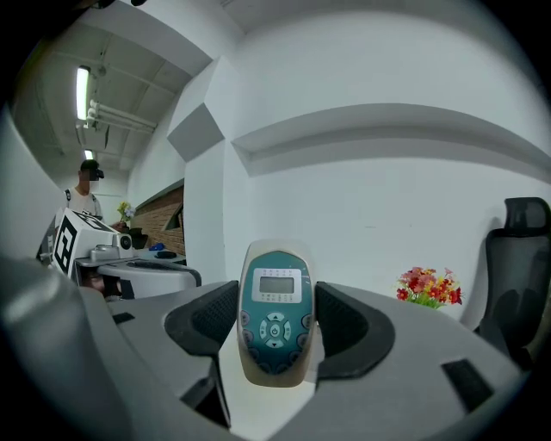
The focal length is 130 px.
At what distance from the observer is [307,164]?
1.907 ft

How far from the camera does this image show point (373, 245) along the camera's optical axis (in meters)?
0.460

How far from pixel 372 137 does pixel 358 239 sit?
1.509ft

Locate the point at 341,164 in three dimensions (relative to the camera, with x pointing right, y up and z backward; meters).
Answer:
(0.283, 0.246, -0.517)

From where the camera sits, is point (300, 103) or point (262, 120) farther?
point (262, 120)

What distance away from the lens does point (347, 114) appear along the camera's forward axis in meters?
0.395

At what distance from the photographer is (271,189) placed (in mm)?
662

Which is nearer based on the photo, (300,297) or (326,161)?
(300,297)

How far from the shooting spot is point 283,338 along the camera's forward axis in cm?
6.7

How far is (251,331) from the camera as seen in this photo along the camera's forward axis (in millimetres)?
70

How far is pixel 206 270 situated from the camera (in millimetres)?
622

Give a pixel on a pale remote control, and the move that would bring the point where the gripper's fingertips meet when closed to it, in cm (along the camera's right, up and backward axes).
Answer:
[275, 285], offset (0.6, 0.7, 2.2)

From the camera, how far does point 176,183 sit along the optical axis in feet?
3.034

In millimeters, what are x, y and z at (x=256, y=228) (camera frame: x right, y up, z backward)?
(-111, -50, -699)

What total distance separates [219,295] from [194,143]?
850 millimetres

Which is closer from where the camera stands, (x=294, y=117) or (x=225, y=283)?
(x=225, y=283)

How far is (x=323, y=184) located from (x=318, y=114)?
0.294m

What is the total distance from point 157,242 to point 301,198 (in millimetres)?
2071
